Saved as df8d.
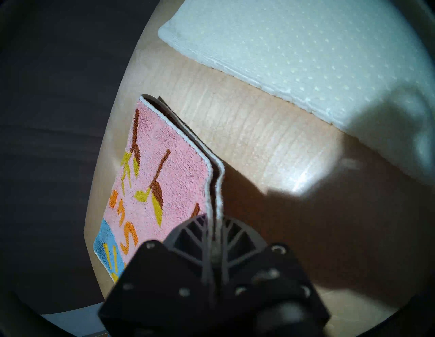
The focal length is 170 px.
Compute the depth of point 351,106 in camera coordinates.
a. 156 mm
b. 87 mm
b
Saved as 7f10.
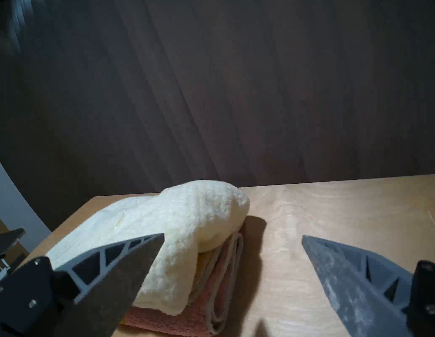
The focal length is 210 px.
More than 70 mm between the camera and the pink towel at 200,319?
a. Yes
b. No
a
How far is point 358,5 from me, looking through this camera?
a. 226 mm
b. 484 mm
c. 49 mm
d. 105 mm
b
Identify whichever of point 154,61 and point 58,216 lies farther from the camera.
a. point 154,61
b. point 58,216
b
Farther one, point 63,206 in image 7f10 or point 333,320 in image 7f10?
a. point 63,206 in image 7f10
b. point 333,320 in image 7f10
a
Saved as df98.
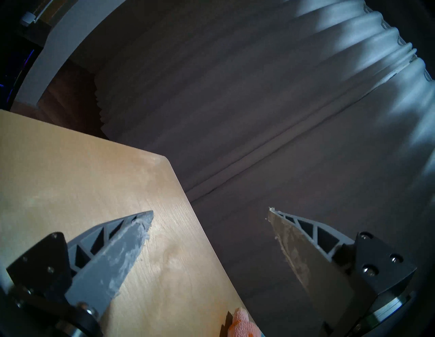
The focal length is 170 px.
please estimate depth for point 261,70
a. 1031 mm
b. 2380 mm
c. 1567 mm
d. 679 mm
a
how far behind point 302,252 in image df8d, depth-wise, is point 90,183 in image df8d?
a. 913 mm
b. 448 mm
a
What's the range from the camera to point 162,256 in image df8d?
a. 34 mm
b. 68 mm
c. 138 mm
b
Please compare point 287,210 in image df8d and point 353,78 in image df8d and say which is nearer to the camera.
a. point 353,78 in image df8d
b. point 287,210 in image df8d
a
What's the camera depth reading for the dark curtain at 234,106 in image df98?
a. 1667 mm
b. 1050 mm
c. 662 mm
b
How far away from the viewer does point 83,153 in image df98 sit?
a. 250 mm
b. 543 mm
a
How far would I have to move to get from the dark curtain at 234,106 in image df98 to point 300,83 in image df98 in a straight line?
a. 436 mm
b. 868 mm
a
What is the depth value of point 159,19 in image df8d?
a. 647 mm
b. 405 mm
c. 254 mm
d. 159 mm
c
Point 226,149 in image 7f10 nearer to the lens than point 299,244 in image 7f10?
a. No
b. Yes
a
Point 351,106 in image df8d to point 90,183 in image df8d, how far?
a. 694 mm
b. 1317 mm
b
